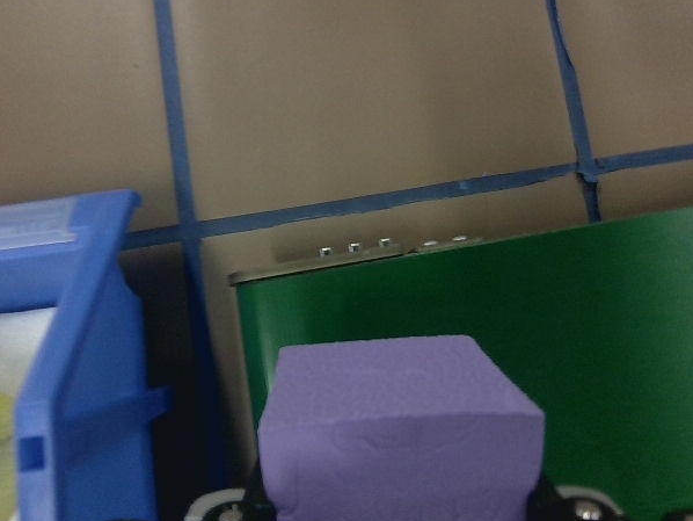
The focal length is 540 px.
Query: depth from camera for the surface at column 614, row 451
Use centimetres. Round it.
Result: Around 23 centimetres.
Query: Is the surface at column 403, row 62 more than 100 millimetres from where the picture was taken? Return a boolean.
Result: True
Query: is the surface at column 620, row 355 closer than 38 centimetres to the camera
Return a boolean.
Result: True
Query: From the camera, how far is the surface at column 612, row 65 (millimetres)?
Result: I'd say 311 millimetres.
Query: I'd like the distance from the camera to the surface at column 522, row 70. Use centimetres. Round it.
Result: About 31 centimetres.
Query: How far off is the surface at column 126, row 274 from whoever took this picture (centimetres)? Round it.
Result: Somewhere near 28 centimetres.
